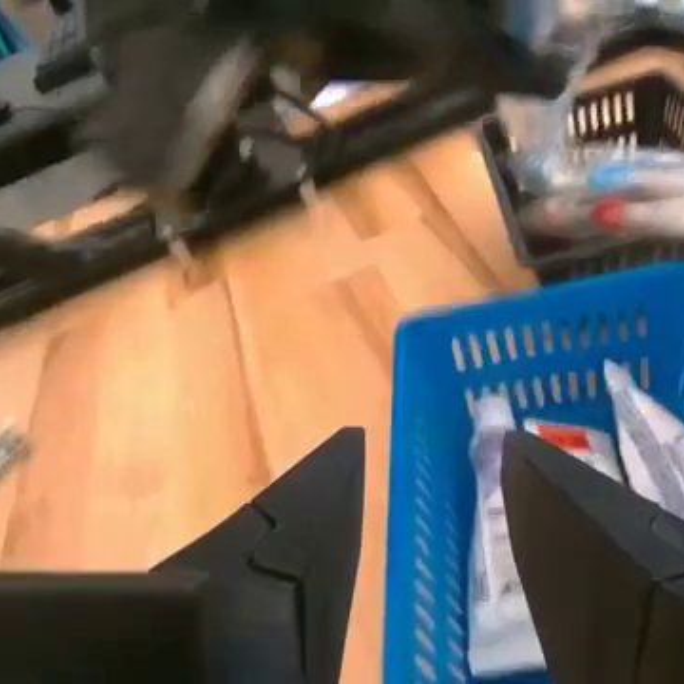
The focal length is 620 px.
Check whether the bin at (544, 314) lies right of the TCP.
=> yes
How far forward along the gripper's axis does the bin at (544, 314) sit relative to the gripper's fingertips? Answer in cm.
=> 12.8 cm or so.
